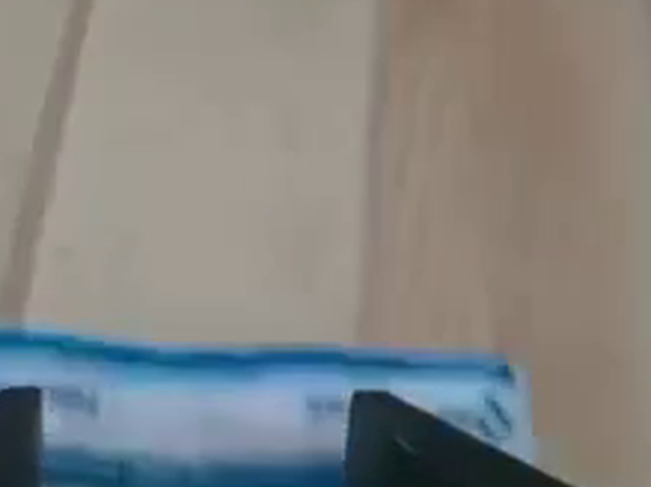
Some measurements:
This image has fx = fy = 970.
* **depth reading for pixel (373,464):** 0.100 m
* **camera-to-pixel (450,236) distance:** 0.140 m
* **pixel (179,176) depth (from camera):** 0.134 m
